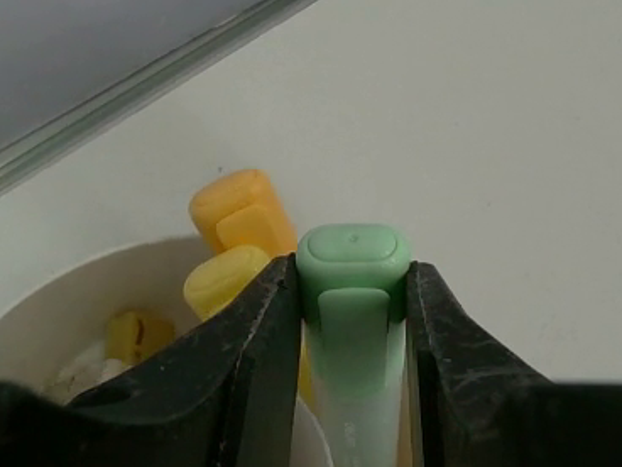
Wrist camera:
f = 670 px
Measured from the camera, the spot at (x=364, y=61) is 36.6 centimeters away.
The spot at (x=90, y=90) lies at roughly 36.9 centimeters from the camera.
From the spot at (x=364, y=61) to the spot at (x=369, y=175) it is 7.2 centimeters.
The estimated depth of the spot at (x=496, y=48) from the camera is 38.4 centimeters.
